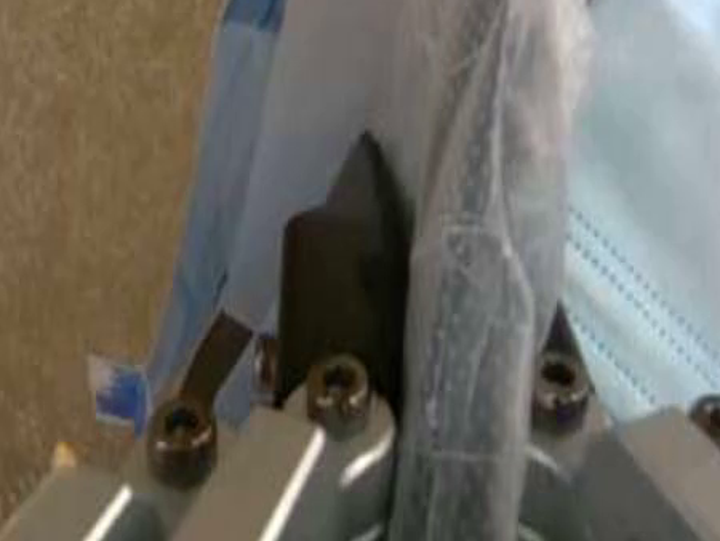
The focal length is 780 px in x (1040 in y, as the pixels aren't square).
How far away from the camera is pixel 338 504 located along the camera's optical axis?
9.2 centimetres

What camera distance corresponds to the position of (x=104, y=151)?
1.577ft

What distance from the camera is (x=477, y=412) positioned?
0.308ft

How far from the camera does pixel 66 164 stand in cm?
47.1

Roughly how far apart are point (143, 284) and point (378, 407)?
38.9 cm

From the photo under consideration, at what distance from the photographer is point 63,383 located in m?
0.43

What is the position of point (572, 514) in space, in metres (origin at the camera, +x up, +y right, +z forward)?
(-0.022, 0.025, 0.096)

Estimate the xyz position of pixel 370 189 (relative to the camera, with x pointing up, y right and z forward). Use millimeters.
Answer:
(9, 2, 117)

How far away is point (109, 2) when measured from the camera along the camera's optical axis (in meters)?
0.51

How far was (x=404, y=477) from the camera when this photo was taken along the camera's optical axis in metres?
0.10

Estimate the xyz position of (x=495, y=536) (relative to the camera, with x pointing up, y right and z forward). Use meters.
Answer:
(-0.023, 0.016, 0.094)

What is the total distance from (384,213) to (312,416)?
29 millimetres

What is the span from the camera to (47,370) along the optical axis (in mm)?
434

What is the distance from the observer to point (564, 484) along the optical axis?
96 millimetres
